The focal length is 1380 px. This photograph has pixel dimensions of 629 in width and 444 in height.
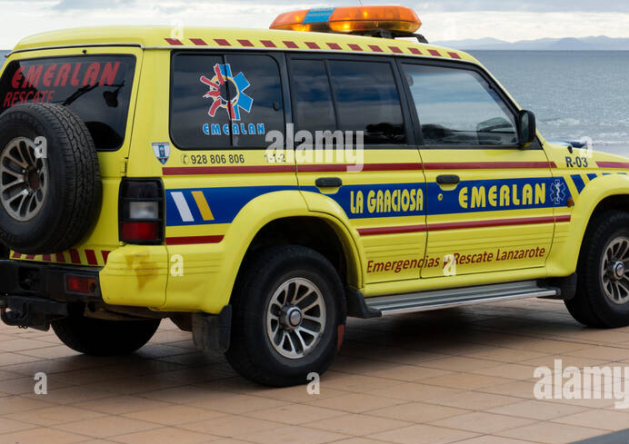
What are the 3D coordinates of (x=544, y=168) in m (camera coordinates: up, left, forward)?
(0.36, -1.55, 9.31)

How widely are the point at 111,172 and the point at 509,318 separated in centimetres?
428

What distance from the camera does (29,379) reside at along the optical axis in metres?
8.23

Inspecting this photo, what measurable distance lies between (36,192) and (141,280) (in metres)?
0.78

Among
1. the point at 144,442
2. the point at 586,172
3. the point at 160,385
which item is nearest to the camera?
the point at 144,442

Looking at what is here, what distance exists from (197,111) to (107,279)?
3.46ft

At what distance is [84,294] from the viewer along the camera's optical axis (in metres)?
7.21

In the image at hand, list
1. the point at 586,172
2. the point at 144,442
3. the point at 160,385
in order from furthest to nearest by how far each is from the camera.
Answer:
the point at 586,172, the point at 160,385, the point at 144,442

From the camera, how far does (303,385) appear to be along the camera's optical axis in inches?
313

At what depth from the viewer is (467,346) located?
929 centimetres

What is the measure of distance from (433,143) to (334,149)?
858mm

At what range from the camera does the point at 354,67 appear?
27.5 ft

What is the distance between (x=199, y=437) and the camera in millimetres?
6760

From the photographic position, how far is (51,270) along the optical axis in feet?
24.2

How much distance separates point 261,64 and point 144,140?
1022 mm

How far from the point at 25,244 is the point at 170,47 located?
4.25 feet

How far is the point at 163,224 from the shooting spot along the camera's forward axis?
715 cm

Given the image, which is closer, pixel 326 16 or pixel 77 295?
pixel 77 295

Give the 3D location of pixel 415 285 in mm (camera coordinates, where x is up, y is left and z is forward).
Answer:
(-390, -622, 8503)

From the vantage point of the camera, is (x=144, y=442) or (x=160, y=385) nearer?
(x=144, y=442)

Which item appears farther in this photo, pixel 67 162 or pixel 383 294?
pixel 383 294

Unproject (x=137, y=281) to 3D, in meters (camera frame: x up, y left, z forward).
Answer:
(-0.31, 0.91, 7.09)

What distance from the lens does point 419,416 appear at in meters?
7.20
